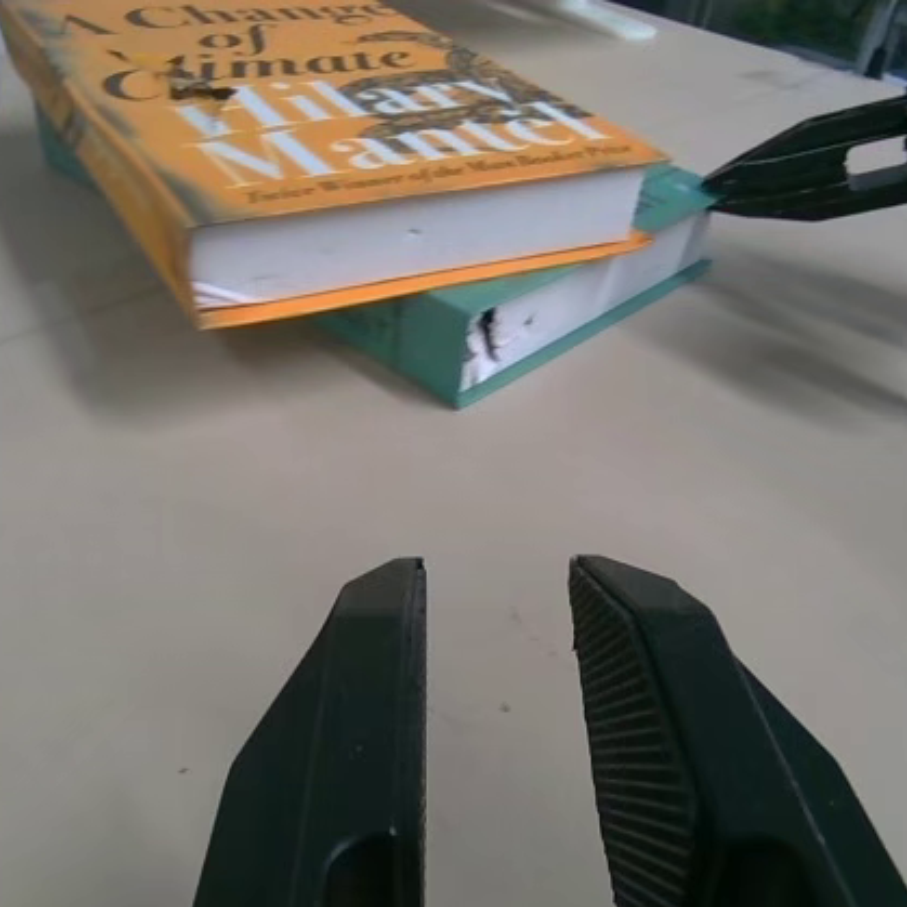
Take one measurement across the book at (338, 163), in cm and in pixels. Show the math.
Actual size ≈ 17.0 cm
Edges: (83, 163), (652, 163)
Size in the image = 652 - 83 = 569 px
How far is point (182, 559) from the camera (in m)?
0.195
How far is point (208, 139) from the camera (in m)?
0.230
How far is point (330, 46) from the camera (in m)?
0.307
